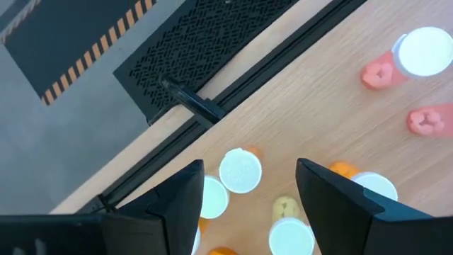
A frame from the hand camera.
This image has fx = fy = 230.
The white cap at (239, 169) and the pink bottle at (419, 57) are 12 cm apart.
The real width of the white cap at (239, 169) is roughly 3 cm.
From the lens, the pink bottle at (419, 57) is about 12 cm away.
